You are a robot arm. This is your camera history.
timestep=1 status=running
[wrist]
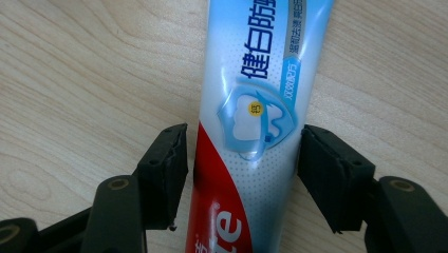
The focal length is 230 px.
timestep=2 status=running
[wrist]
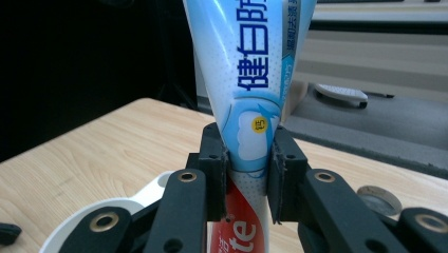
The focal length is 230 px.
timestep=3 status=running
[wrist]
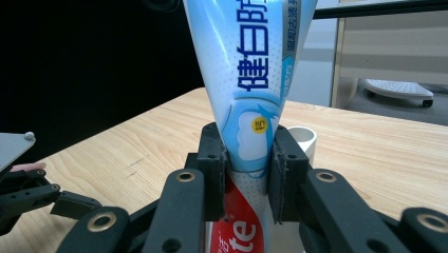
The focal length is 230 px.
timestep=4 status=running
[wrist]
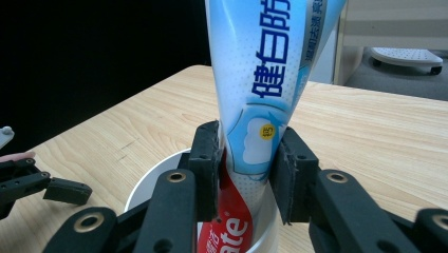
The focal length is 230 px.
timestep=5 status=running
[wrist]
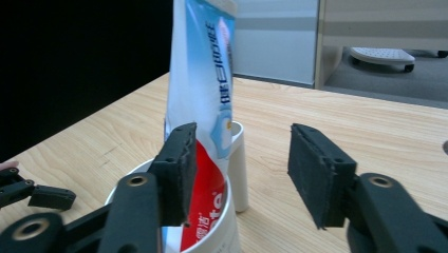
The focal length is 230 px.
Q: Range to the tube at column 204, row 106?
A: It's 11.4 cm away.
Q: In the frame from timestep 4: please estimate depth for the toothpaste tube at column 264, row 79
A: The toothpaste tube at column 264, row 79 sits about 7.0 cm away.
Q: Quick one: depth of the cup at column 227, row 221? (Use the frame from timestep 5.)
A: I'd say 12.4 cm.
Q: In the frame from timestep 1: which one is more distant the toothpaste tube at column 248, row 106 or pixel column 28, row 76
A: Pixel column 28, row 76 is the farther one.
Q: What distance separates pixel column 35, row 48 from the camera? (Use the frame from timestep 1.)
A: Pixel column 35, row 48 sits about 11.6 cm away.
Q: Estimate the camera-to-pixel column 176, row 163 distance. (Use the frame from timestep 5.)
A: Maybe 7.1 cm.
